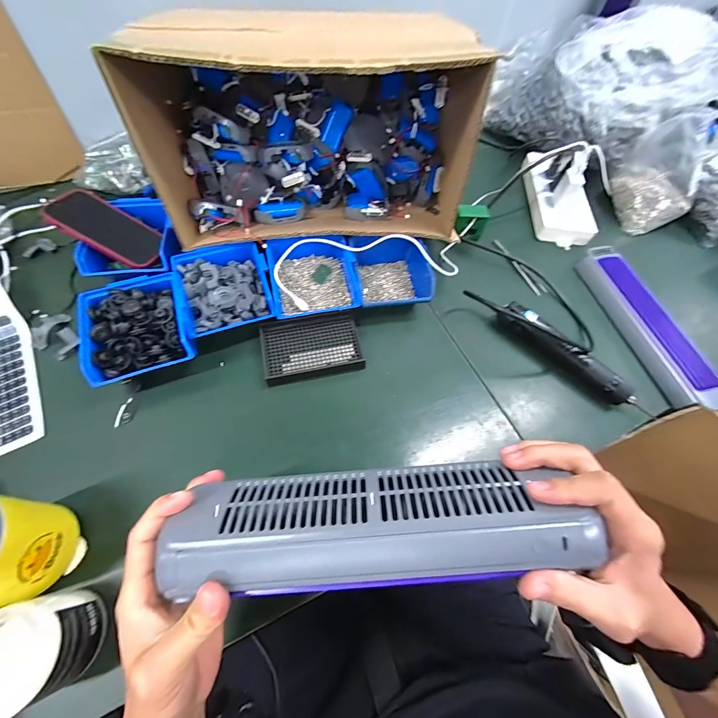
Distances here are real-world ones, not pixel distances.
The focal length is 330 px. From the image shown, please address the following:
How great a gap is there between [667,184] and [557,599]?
0.821 metres

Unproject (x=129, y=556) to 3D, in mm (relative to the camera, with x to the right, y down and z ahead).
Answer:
(-167, 144, 237)

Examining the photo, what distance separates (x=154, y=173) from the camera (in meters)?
0.393

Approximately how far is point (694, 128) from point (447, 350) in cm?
58.5

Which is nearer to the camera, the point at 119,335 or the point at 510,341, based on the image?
the point at 119,335

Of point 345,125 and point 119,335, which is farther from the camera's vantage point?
point 345,125

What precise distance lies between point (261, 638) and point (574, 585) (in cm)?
36.8

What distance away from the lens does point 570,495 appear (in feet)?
0.721

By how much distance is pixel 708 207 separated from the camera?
0.623 meters

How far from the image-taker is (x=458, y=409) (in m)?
0.447

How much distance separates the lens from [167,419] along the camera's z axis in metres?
0.430

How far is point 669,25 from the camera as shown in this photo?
638mm

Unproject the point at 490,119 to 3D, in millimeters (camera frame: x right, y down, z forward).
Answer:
(308, -561, 762)

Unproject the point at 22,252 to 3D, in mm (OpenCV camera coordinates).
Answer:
(-539, -170, 521)

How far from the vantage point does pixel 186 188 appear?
48.0 cm

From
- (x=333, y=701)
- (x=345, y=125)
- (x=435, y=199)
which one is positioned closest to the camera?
(x=333, y=701)

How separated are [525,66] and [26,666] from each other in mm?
1254

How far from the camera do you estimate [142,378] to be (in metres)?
0.433

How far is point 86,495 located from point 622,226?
986 mm

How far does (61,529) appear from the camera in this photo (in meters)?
0.324

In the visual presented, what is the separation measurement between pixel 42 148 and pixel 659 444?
61.81 inches

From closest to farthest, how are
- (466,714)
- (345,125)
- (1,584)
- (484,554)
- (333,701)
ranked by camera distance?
1. (484,554)
2. (1,584)
3. (466,714)
4. (333,701)
5. (345,125)
